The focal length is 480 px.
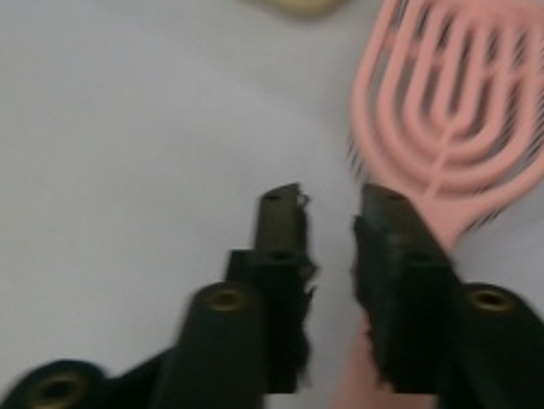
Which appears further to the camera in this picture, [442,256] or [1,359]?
[1,359]

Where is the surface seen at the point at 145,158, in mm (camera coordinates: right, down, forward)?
(-52, -19, 195)

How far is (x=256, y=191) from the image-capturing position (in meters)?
0.18

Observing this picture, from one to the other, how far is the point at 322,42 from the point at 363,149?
0.09m

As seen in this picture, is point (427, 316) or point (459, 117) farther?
point (459, 117)

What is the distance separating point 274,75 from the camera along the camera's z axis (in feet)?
0.71

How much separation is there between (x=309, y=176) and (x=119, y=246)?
7.6 cm

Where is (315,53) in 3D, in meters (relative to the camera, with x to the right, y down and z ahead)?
(0.021, -0.071, 0.222)

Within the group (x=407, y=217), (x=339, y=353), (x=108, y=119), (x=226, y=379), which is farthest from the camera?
(x=108, y=119)

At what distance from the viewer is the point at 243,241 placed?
6.88 inches

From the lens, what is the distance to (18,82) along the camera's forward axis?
22.0cm

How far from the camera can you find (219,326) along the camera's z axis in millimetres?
67

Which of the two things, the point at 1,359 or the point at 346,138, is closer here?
the point at 1,359

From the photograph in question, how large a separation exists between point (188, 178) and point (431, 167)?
9.2cm

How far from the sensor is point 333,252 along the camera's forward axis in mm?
171

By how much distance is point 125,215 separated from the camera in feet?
0.60

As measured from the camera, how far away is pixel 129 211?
18.3 cm

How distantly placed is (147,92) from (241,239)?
0.09m

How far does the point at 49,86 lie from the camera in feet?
0.71

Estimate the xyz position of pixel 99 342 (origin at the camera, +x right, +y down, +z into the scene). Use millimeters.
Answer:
(-57, 46, 159)

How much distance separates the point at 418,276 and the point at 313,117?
0.14 m

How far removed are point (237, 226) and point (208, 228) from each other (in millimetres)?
11

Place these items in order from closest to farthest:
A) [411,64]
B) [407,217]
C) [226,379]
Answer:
[226,379] < [407,217] < [411,64]
